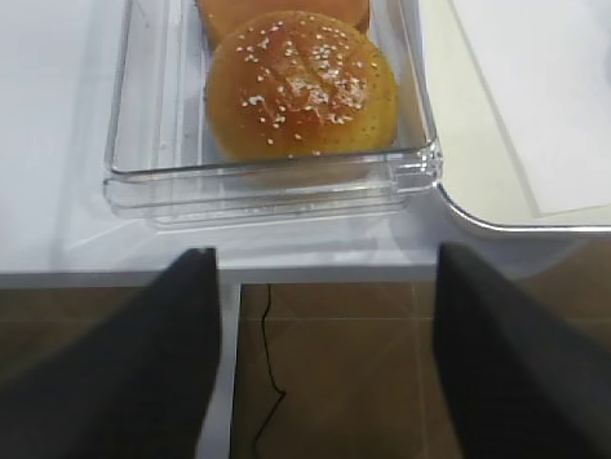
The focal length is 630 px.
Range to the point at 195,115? Depth: 32.2 centimetres.
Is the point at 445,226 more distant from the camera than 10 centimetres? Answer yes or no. Yes
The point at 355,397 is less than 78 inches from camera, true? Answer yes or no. Yes
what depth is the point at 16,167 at 31.4 centimetres, roughly.
